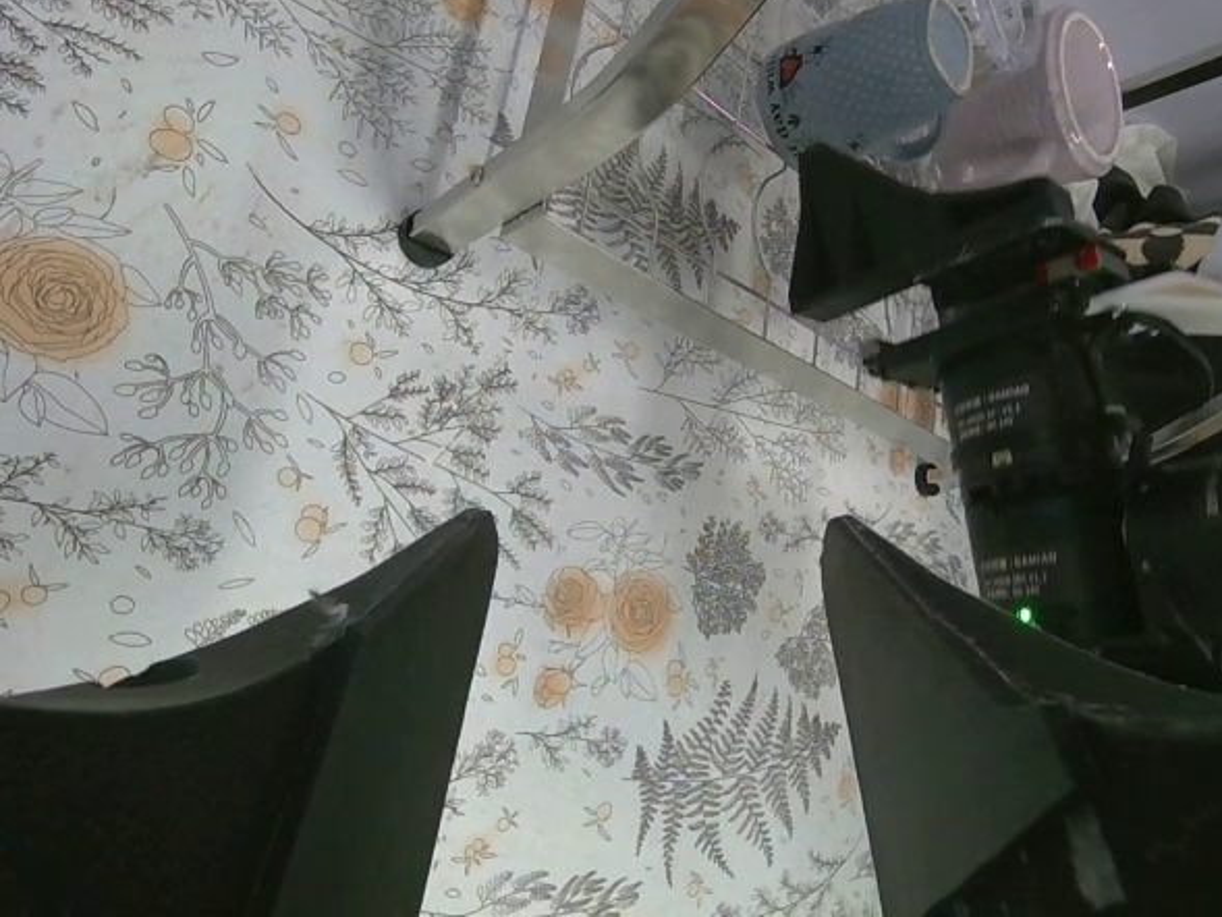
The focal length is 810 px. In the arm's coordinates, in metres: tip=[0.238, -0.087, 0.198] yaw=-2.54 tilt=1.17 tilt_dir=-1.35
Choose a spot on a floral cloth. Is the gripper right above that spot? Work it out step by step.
Floral cloth: pixel (252, 403)
Going straight down, the gripper lands at: (310, 538)
Offset right in the image: about -0.024 m
Offset up in the image: about 0.047 m
Image right, in the arm's axes = (cos(yaw), sin(yaw)) = (cos(-2.54), sin(-2.54)) = (-0.824, -0.566)
Image up, in the arm's axes = (-sin(yaw), cos(yaw)) = (0.566, -0.824)
Move = offset right * image right + offset up * image up = -0.024 * (-0.824, -0.566) + 0.047 * (0.566, -0.824) = (0.046, -0.025) m
Goal = tip + move = (0.238, -0.087) + (0.046, -0.025) = (0.284, -0.112) m
Distance to move = sqrt(0.046^2 + (-0.025)^2) = 0.052 m
Lined up (within 0.02 m)? 0.052 >= 0.02, so no
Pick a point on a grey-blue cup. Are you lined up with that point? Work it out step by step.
Grey-blue cup: pixel (868, 81)
Going straight down, the gripper lands at: (310, 538)
Offset right in the image: about 0.196 m
Offset up in the image: about 0.208 m
Image right, in the arm's axes = (cos(yaw), sin(yaw)) = (cos(-2.54), sin(-2.54)) = (-0.824, -0.566)
Image up, in the arm's axes = (-sin(yaw), cos(yaw)) = (0.566, -0.824)
Move = offset right * image right + offset up * image up = 0.196 * (-0.824, -0.566) + 0.208 * (0.566, -0.824) = (-0.044, -0.282) m
Goal = tip + move = (0.238, -0.087) + (-0.044, -0.282) = (0.194, -0.369) m
Distance to move = sqrt((-0.044)^2 + (-0.282)^2) = 0.285 m
Lined up (within 0.02 m)? 0.285 >= 0.02, so no
